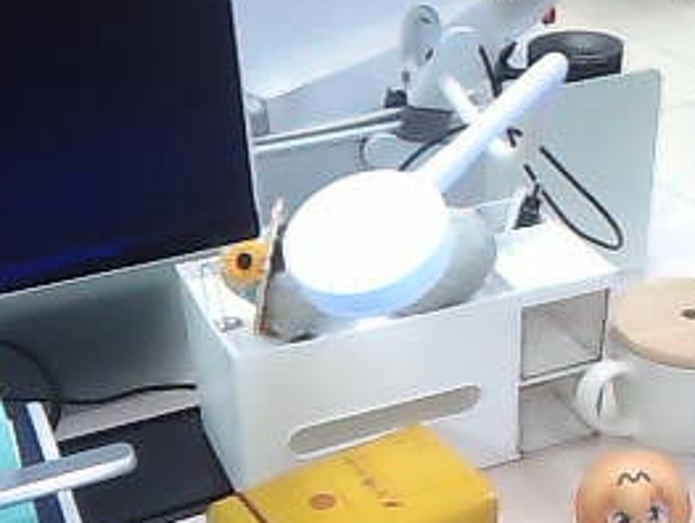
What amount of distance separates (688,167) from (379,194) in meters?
2.757

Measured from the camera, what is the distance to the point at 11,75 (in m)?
0.546

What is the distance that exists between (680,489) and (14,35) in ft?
1.223

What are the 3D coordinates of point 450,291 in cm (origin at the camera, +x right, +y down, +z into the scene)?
(5.8, 1.7, 67.0)

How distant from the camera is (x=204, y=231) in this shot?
0.614 meters

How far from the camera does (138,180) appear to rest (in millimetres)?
590

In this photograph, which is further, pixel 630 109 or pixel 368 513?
pixel 630 109

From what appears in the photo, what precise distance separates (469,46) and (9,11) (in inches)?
13.74

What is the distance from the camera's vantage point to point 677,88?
11.842ft

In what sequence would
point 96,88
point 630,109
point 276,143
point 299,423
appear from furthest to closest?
1. point 630,109
2. point 276,143
3. point 299,423
4. point 96,88

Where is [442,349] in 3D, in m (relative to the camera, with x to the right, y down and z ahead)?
(0.054, 0.050, 0.679)

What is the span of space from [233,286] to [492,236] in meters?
0.152

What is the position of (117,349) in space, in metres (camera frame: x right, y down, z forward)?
(-0.150, 0.058, 0.792)

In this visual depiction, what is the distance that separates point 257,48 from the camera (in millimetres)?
840

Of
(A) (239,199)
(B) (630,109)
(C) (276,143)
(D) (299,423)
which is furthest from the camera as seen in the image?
(B) (630,109)

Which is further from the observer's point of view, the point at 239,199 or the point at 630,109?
the point at 630,109

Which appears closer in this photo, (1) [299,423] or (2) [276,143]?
(1) [299,423]

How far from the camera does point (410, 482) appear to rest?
0.628 m

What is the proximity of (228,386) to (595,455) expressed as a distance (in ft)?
0.786

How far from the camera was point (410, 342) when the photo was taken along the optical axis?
0.668 metres

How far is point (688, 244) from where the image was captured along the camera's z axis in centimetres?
99.2

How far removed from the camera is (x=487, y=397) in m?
0.708

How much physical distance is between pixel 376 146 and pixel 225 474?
23.6cm
